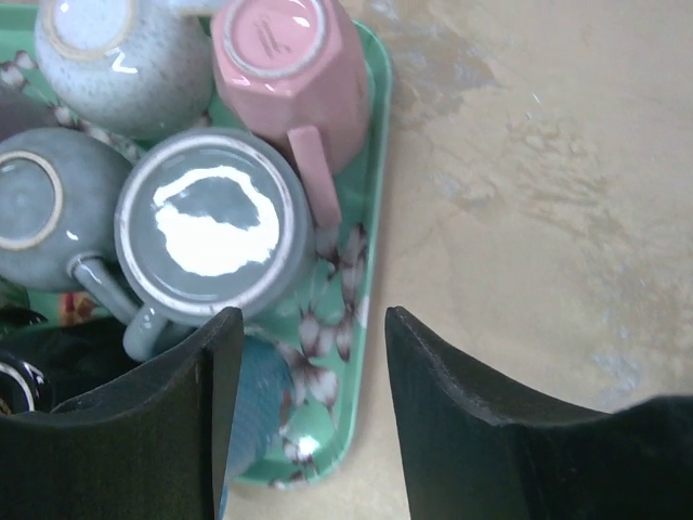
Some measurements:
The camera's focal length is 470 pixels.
Q: From this vantage point, how far off is pixel 504,469?
A: 56mm
Q: How far is pixel 607,102 from where the picture was taken?
A: 314mm
Q: Figure out whether pixel 375,49 or pixel 591,460 is nearer the camera.
A: pixel 591,460
Q: What depth does the camera see pixel 388,311 at?
A: 153mm
Q: What's the distance from my viewpoint to pixel 196,88?
A: 285mm
Q: Measure how far pixel 473,193 and pixel 196,88 are from each other.
A: 188mm
Q: How far is it from pixel 607,102 over to pixel 504,469?
A: 324mm
Q: Pixel 473,193 — depth?
A: 315mm
